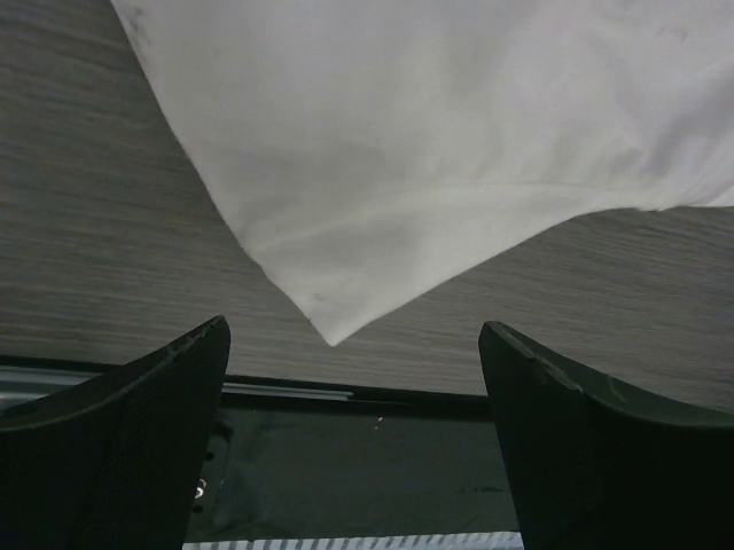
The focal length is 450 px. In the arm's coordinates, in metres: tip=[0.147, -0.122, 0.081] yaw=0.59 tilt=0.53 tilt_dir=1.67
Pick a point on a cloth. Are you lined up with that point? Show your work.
Cloth: at (379, 143)
Where the gripper would land: (319, 256)
Error right in the image ≈ 0.028 m
Error up in the image ≈ 0.051 m
Image right, in the arm's axes = (cos(yaw), sin(yaw)) = (cos(0.59), sin(0.59)) = (0.831, 0.556)
Image up, in the arm's axes = (-sin(yaw), cos(yaw)) = (-0.556, 0.831)
Move = error right × image right + error up × image up = 0.028 × (0.831, 0.556) + 0.051 × (-0.556, 0.831) = (-0.005, 0.058) m
Target = tip + move = (0.147, -0.122) + (-0.005, 0.058) = (0.142, -0.064) m
Distance to move = √((-0.005)² + 0.058²) = 0.058 m
Lined up (within 0.02 m)? 0.058 ≥ 0.02, so no
